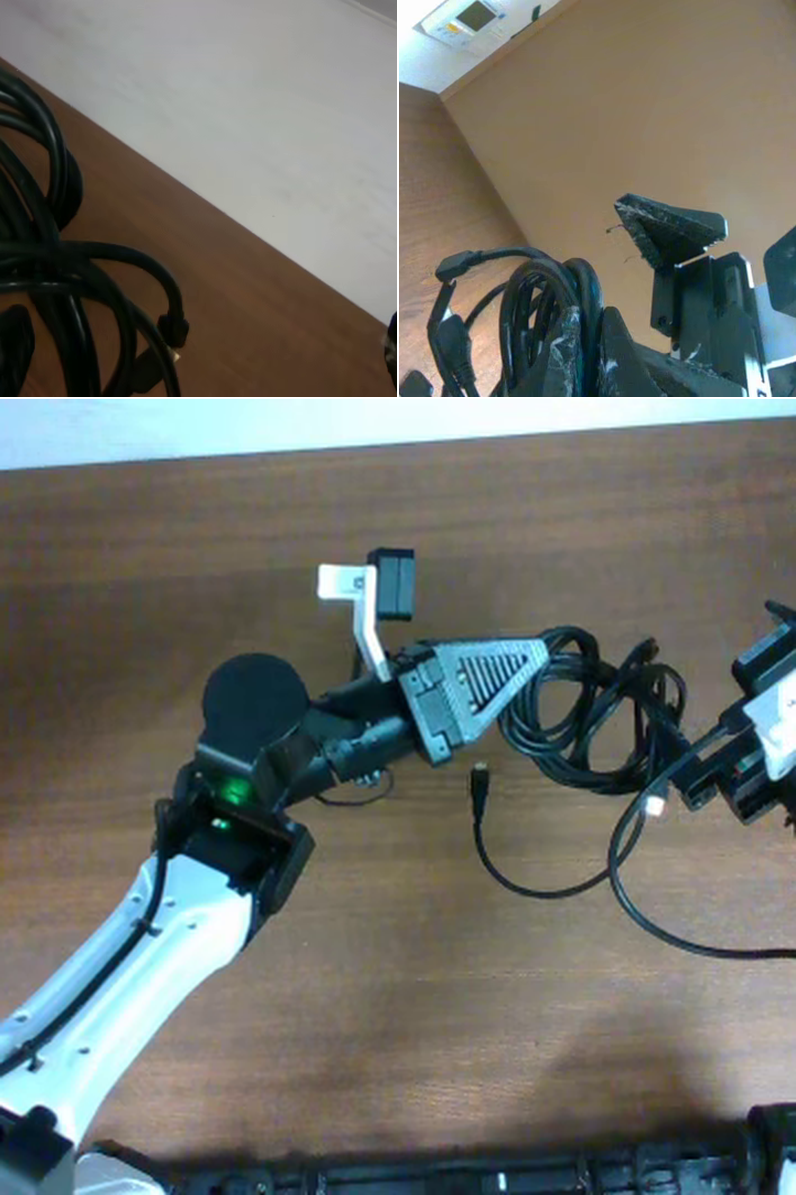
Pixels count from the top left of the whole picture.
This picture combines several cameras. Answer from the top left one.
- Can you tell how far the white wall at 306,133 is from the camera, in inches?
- 20.4in
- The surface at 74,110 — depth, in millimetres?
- 730mm
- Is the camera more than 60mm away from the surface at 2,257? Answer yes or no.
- yes
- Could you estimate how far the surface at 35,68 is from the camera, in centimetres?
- 74.6cm
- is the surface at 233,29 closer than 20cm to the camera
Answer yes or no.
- no
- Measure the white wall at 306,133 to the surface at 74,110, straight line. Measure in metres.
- 0.459m
